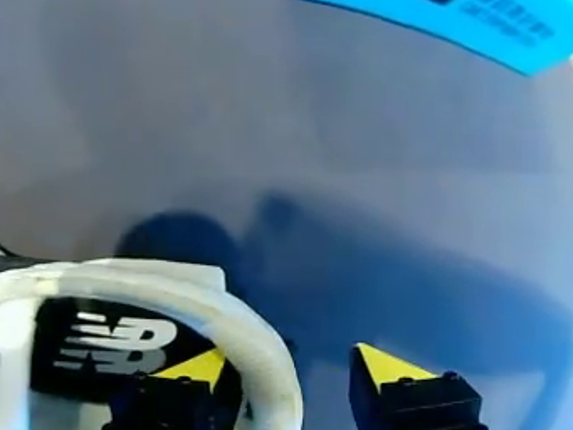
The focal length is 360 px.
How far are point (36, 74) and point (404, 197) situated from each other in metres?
0.27

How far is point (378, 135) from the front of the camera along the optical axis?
254mm

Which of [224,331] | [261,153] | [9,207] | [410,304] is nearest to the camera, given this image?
[224,331]

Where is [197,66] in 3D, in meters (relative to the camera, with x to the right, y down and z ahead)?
(-0.057, -0.095, 0.208)

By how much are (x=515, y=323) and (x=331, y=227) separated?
23.9cm

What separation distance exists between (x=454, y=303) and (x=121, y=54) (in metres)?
0.31

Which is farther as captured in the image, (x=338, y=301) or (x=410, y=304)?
(x=410, y=304)

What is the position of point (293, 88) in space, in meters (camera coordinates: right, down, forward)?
(0.004, -0.087, 0.232)

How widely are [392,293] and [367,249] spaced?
0.126 ft

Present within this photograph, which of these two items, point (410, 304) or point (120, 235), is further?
point (410, 304)

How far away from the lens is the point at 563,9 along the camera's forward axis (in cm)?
22.5

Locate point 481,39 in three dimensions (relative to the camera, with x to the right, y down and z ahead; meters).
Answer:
(0.207, -0.189, 0.304)

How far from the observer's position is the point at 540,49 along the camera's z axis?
1.012ft

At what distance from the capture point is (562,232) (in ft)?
1.18

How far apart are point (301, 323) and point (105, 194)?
5.48 inches

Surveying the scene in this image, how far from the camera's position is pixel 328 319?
21.9 cm

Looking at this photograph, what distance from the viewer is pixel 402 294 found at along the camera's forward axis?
24.3cm

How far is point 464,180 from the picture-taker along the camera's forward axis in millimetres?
287

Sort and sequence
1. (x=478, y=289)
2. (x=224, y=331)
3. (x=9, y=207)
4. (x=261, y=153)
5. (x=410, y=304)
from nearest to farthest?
(x=224, y=331), (x=9, y=207), (x=261, y=153), (x=410, y=304), (x=478, y=289)

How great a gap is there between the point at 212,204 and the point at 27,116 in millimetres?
129

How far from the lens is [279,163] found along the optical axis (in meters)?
0.22

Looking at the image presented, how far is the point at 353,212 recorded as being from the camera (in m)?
0.24

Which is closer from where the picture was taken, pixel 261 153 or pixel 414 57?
pixel 261 153
